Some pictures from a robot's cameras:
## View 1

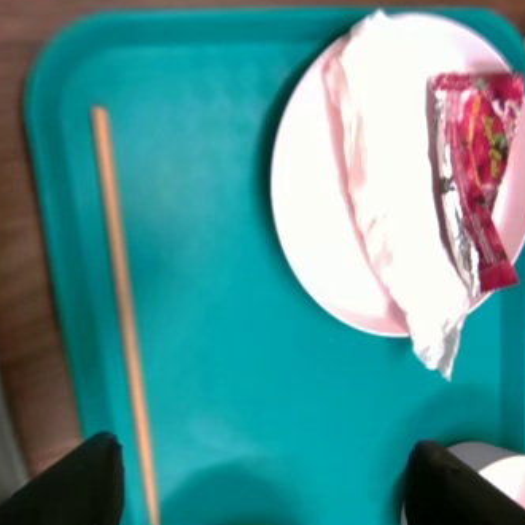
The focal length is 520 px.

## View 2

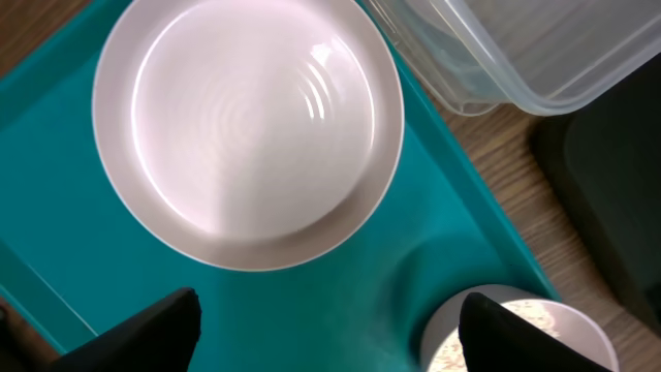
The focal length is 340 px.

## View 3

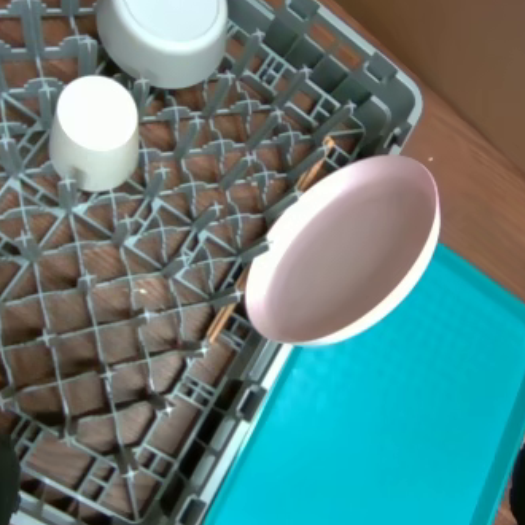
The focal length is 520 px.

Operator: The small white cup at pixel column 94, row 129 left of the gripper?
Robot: Yes
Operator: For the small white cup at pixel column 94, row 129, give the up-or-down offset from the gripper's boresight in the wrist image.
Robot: 0.3 centimetres up
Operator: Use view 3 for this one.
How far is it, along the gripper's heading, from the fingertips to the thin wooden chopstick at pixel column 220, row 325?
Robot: 35.0 centimetres
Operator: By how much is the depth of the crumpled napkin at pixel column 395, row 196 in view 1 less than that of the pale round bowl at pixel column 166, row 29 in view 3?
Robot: 12.8 centimetres
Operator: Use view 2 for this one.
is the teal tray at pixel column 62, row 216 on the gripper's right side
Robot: No
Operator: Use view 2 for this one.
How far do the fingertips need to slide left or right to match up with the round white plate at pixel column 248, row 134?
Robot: 5.2 centimetres left
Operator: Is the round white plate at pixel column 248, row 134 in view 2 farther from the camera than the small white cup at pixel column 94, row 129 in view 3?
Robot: No
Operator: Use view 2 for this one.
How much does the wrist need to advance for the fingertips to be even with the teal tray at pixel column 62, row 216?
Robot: 13.3 centimetres
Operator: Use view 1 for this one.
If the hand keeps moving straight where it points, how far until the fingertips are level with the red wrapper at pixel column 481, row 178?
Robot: 24.0 centimetres
